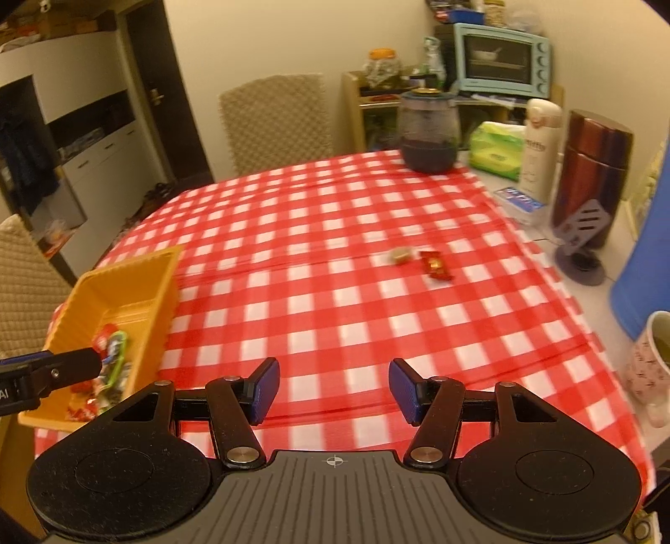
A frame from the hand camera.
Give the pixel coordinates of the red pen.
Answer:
no red pen in this image
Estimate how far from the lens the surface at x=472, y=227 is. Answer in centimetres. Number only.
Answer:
42.5
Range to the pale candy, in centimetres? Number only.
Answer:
39.4
